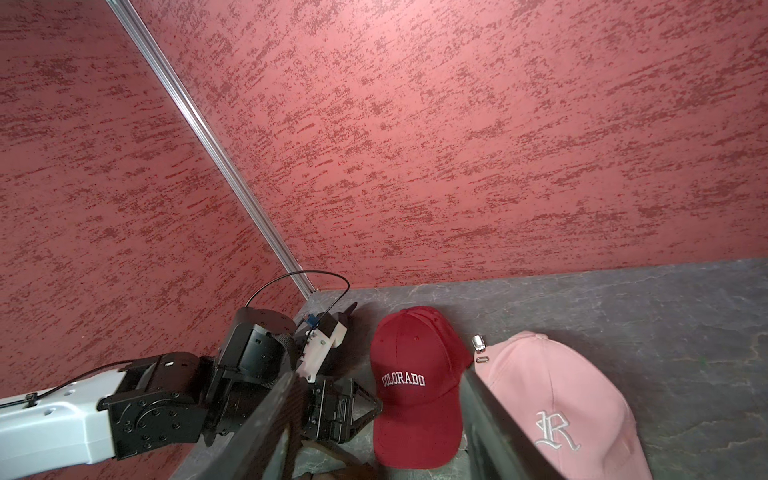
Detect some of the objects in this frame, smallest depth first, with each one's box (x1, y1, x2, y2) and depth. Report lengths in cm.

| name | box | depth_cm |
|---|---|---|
| pink baseball cap | [475, 331, 652, 480] | 31.4 |
| red baseball cap | [370, 306, 473, 469] | 44.5 |

